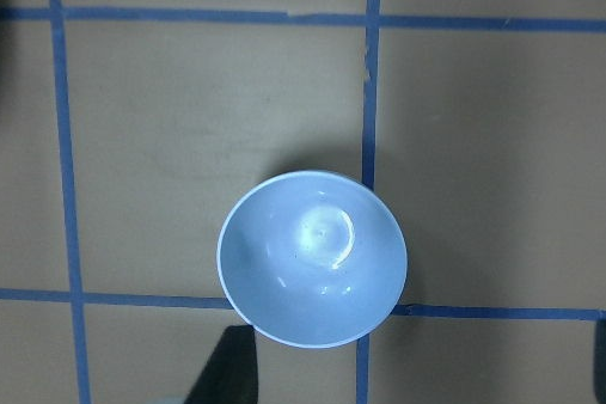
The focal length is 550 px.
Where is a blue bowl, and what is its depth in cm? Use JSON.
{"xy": [312, 252], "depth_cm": 45.3}
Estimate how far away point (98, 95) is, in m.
0.43
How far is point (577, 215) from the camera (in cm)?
44.3
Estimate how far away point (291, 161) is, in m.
0.44
